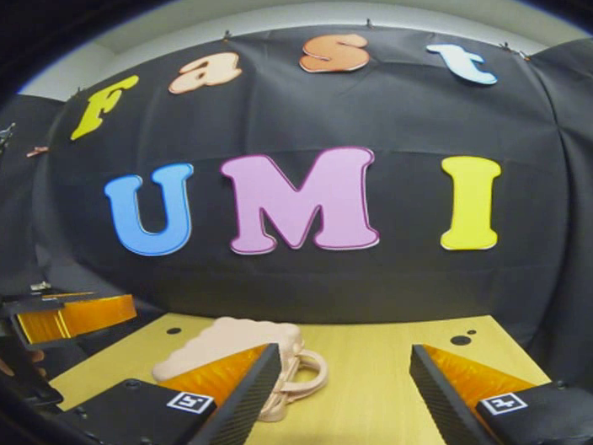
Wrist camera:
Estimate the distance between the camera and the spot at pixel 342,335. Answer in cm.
Its depth is about 67.5 centimeters.

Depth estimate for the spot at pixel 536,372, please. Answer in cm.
It's 31.9 centimeters away.

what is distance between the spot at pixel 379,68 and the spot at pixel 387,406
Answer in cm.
It comes to 91.5 centimeters.

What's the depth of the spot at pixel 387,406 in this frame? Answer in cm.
37.0 centimeters from the camera.

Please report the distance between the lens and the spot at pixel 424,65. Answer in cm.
Approximately 57.3 centimeters.

